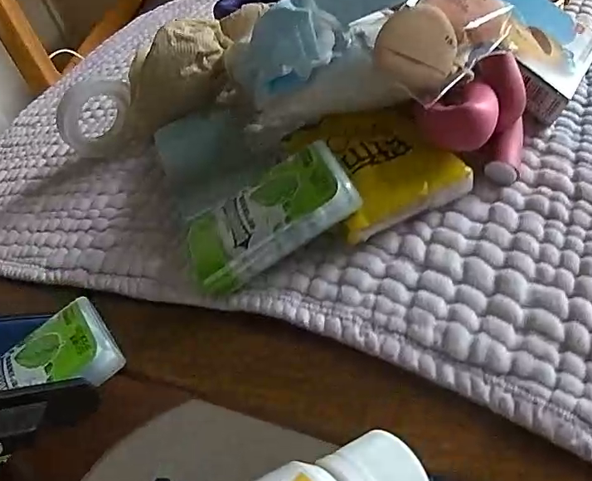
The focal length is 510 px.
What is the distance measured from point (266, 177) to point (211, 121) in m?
0.096

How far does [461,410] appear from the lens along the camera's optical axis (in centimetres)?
15.8

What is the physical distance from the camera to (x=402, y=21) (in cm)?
19.0

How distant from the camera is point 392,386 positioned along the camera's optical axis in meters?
0.171

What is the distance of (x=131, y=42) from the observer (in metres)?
0.526

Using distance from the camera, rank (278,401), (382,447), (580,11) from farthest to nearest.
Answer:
(580,11)
(278,401)
(382,447)

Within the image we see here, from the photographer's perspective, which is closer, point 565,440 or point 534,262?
point 565,440

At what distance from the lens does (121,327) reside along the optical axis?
0.743 feet

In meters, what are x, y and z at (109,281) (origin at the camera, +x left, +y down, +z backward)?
(0.093, 0.017, -0.245)

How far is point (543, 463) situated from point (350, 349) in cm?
8.1

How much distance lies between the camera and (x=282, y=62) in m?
0.202

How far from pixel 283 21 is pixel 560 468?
7.58 inches

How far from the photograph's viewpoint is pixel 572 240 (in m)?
0.189

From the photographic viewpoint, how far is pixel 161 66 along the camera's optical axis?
0.280 meters

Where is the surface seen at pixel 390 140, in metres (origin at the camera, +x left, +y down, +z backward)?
(-0.039, -0.043, -0.212)

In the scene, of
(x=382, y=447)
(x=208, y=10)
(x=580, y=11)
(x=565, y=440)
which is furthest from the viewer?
(x=208, y=10)

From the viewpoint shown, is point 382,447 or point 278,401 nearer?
point 382,447

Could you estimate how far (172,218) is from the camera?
0.866ft

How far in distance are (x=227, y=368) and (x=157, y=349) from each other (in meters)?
0.037

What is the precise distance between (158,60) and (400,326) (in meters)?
0.204

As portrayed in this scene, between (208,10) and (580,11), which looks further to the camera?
(208,10)

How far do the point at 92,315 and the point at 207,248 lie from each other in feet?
0.178

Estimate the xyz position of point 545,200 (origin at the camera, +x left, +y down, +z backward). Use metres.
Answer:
(-0.107, -0.022, -0.204)
